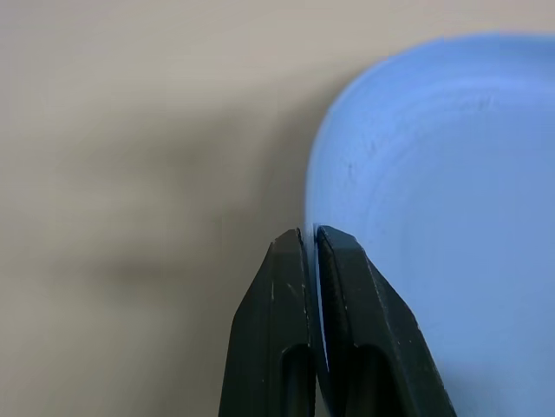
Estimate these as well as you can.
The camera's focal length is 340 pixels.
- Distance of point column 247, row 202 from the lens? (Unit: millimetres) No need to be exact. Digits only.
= 133
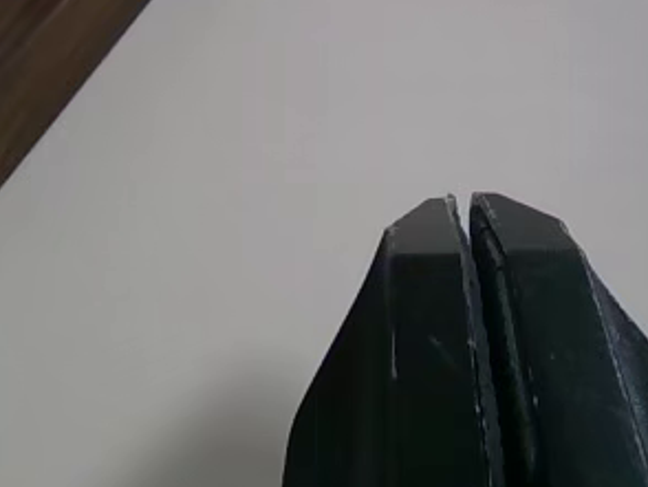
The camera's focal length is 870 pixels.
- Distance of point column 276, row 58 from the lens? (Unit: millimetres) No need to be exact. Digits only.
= 176
